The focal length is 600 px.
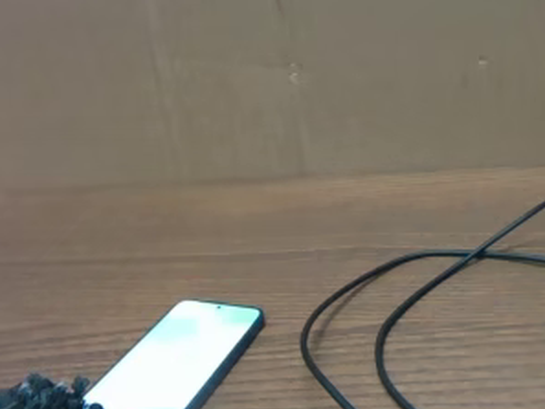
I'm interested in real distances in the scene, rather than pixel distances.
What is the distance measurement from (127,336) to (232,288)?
8.4 cm

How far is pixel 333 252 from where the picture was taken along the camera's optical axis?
507 millimetres

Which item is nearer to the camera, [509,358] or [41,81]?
[509,358]

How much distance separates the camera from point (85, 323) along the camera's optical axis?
0.483 meters

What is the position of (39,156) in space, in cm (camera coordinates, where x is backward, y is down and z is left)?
(-76.6, -5.8, 27.4)

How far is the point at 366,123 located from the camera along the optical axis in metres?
0.622

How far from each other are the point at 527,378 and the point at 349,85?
364 mm

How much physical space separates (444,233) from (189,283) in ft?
0.717

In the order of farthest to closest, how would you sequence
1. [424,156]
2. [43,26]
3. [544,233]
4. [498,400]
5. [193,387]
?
[43,26] > [424,156] > [544,233] > [193,387] > [498,400]

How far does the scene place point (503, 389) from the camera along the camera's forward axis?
329mm

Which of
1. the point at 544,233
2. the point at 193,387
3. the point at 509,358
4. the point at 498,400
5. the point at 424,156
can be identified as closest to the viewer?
the point at 498,400

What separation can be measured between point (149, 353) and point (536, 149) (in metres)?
0.416

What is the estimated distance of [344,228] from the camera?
54.4 cm

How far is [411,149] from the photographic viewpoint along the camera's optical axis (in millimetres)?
619

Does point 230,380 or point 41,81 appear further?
point 41,81

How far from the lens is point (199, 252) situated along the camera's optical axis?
55.3cm

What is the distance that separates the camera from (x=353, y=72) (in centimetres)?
60.2

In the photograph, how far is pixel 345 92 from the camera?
0.615 m

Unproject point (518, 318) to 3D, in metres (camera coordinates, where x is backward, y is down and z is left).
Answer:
(-0.381, 0.077, -0.165)

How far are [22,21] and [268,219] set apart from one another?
352 millimetres

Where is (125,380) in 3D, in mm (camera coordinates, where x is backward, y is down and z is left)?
(-399, 112, 91)

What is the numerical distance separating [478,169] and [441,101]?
0.082 meters

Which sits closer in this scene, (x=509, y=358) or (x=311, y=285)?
(x=509, y=358)
